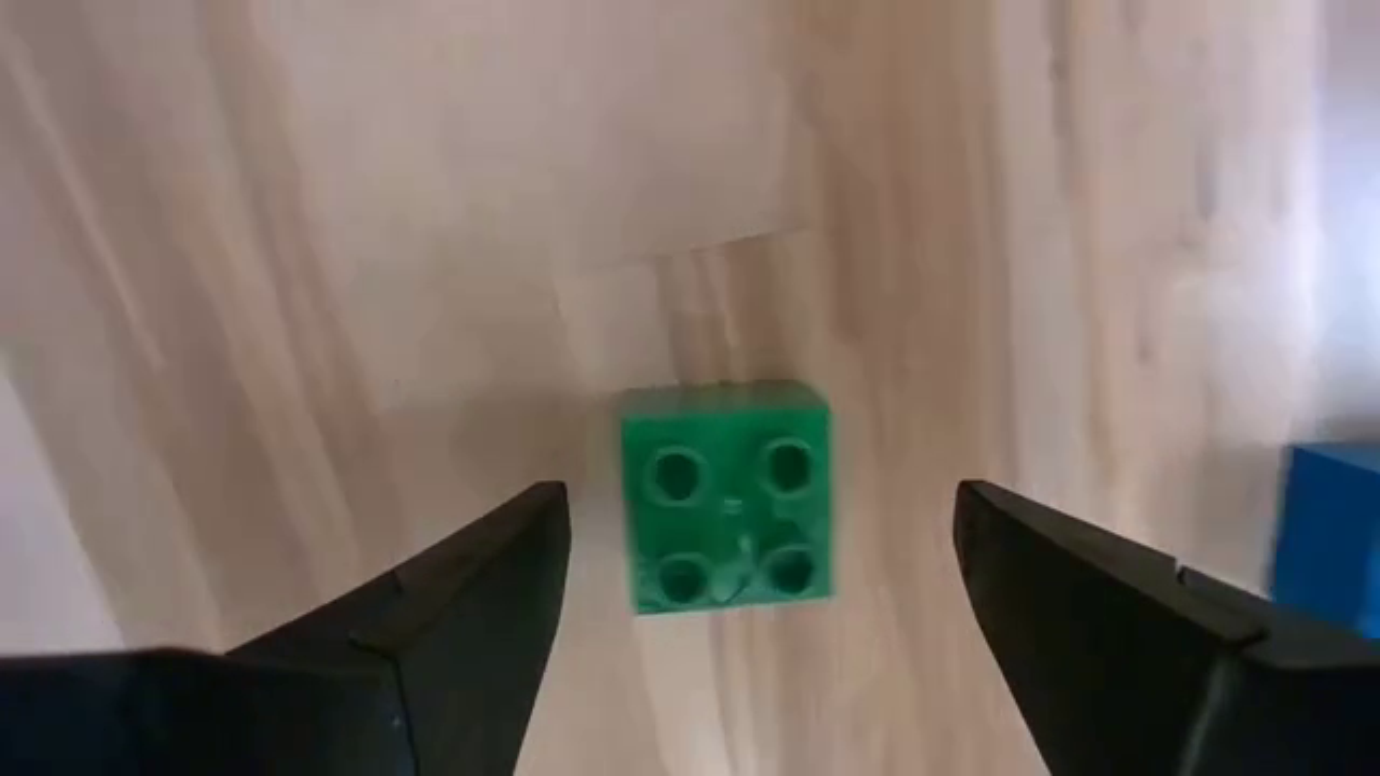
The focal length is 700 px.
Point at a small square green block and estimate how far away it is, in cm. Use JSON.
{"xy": [725, 442], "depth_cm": 11.0}
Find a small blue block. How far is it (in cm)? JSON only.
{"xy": [1325, 578], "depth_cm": 12.8}
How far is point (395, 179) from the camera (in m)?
0.114
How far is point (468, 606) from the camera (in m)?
0.071
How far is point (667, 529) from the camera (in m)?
0.112
